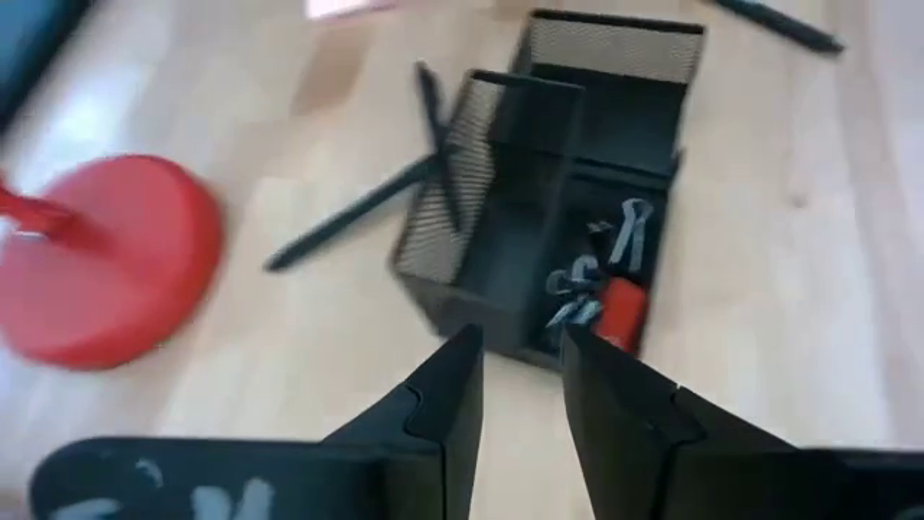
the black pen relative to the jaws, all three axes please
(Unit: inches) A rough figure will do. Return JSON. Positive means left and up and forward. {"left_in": -8, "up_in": 4, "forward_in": 10}
